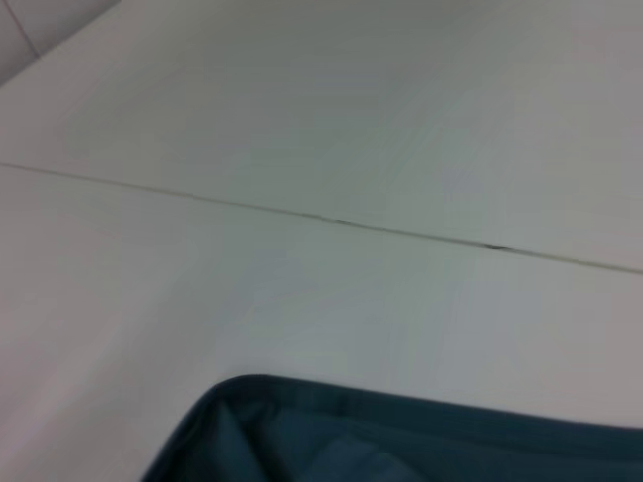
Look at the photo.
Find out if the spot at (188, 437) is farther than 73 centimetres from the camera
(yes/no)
No.
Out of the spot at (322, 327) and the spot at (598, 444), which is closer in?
Closer: the spot at (598, 444)
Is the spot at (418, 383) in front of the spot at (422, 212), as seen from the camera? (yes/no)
Yes.
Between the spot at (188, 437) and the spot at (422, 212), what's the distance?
Around 20.7 centimetres.
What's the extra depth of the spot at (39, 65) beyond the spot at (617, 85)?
35.9 centimetres behind.
